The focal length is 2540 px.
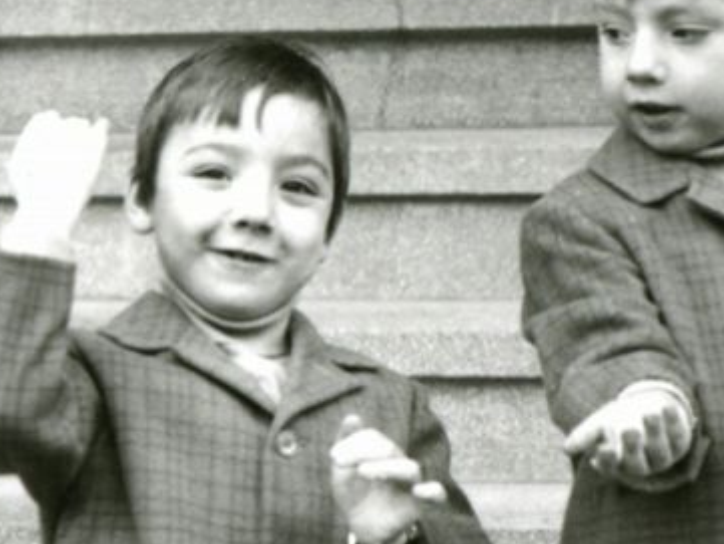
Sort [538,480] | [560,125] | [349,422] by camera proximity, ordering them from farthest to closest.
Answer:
1. [560,125]
2. [538,480]
3. [349,422]

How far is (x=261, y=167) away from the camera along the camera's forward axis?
260cm

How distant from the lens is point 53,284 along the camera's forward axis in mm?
2364

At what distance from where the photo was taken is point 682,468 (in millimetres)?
2534

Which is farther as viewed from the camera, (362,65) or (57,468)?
(362,65)

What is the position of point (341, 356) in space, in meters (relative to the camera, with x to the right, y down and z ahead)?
(-0.02, 0.09, 2.69)

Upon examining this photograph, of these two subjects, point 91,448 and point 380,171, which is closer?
point 91,448

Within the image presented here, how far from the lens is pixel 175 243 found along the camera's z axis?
262cm

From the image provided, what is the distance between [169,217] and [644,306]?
1.62 feet

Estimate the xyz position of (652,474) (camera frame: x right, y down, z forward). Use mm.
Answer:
(282, 196, 2457)

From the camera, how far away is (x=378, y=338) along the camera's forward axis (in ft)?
11.7

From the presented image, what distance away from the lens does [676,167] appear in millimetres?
2674

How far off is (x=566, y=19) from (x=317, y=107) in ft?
5.56

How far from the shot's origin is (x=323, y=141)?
105 inches

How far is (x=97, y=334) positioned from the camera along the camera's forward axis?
262 centimetres

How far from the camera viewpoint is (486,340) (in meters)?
3.55

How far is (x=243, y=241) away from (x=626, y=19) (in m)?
0.46

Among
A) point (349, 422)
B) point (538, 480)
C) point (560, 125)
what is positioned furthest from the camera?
point (560, 125)

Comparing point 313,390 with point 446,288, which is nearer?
point 313,390

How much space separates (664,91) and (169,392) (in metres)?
0.59

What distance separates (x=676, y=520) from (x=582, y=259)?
0.29 meters

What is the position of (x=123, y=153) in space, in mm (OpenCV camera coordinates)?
(-379, -188, 4056)

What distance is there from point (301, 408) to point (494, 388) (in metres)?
1.04
